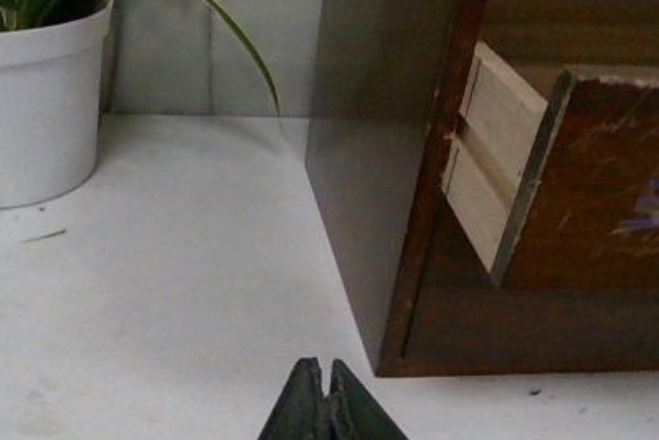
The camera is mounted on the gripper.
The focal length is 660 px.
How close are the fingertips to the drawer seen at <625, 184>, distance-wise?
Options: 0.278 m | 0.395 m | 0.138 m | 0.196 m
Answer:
0.138 m
